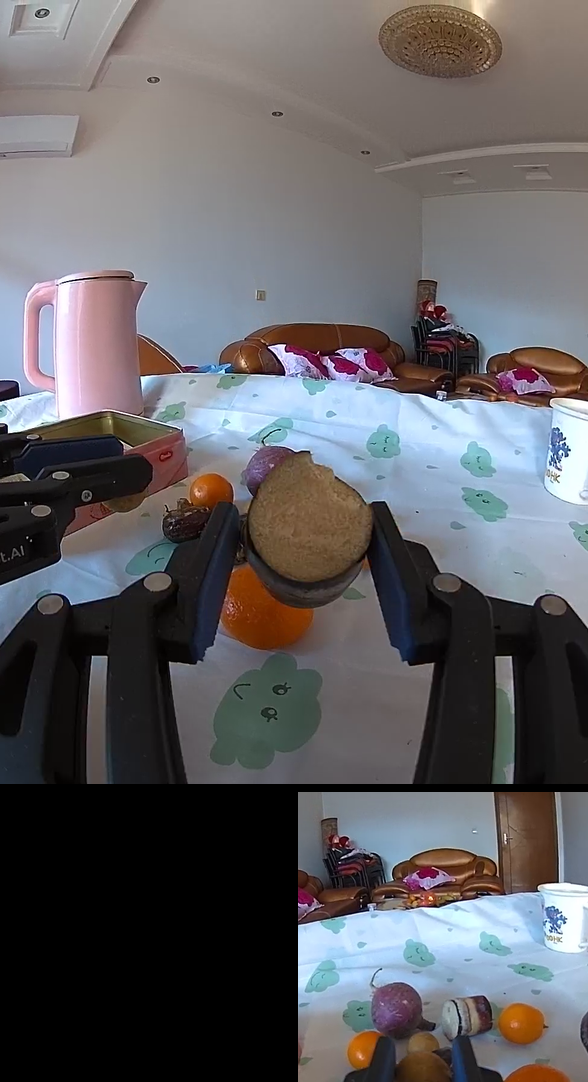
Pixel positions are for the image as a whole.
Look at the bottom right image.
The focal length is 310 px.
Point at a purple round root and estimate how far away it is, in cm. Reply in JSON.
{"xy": [395, 1009], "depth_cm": 26.1}
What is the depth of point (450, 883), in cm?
353.1
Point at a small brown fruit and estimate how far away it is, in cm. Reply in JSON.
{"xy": [423, 1041], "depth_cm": 23.9}
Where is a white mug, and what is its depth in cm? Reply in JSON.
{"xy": [569, 924], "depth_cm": 42.3}
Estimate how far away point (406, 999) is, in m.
0.266
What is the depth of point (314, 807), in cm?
405.2
